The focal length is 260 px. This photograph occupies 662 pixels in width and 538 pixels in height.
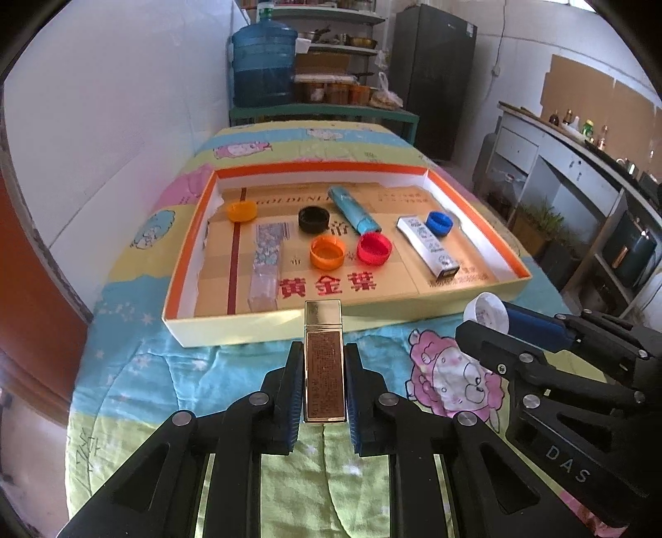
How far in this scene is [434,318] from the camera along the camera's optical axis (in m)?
0.187

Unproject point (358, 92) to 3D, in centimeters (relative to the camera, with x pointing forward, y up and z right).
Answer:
(89.5, 84.9, 14.3)

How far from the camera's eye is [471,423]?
6.2 centimetres

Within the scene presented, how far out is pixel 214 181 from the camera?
0.279 metres

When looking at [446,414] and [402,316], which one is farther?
[402,316]

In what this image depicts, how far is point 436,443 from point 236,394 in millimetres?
117

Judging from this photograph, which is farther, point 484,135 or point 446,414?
point 484,135

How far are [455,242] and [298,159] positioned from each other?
11.38 inches

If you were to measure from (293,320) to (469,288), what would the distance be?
12.9 centimetres

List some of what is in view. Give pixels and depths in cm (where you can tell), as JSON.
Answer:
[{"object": "cartoon quilt", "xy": [174, 385], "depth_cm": 13.5}, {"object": "blue water jug", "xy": [264, 62]}, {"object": "orange-rimmed cardboard tray", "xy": [257, 327], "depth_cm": 14.9}, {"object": "white printed lighter", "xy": [428, 246], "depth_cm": 22.7}, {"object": "white wall", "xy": [104, 124]}, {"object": "counter", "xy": [579, 166]}]

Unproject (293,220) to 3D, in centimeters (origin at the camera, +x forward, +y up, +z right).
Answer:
(25.3, 6.4, -3.3)

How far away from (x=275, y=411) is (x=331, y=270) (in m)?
0.149

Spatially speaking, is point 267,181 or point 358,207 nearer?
point 358,207

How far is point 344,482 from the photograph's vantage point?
0.356 feet

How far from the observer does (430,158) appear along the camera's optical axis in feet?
6.532

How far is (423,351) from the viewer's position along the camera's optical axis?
0.548 feet

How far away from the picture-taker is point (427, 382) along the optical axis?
6.01 inches

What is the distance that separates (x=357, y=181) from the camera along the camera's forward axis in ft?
1.083
